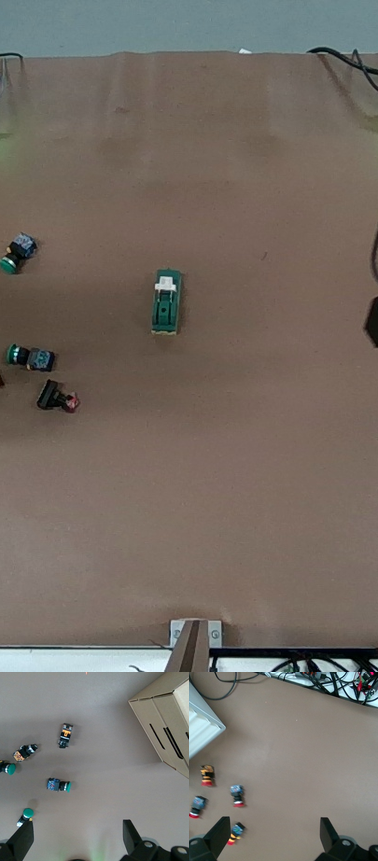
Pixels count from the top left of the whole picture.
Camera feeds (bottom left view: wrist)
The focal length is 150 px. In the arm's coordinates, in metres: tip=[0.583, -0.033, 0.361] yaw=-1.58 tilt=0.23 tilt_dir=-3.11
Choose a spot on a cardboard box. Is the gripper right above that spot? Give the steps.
Cardboard box: at (181, 723)
Spot straight below the gripper: (82, 747)
Offset right in the image ≈ 0.174 m
Offset up in the image ≈ 0.093 m
Image right, in the arm's axes = (cos(yaw), sin(yaw)) = (cos(-1.58), sin(-1.58)) = (-0.009, -1.000)
Image up, in the arm's axes = (-sin(yaw), cos(yaw)) = (1.000, -0.009)
Move = offset right × image right + offset up × image up = 0.174 × (-0.009, -1.000) + 0.093 × (1.000, -0.009) = (0.091, -0.175) m
New position = tip + move = (0.583, -0.033) + (0.091, -0.175) = (0.674, -0.208) m
Length of the move = √(0.091² + (-0.175)²) = 0.197 m
Lined up (within 0.02 m)? 0.197 ≥ 0.02, so no
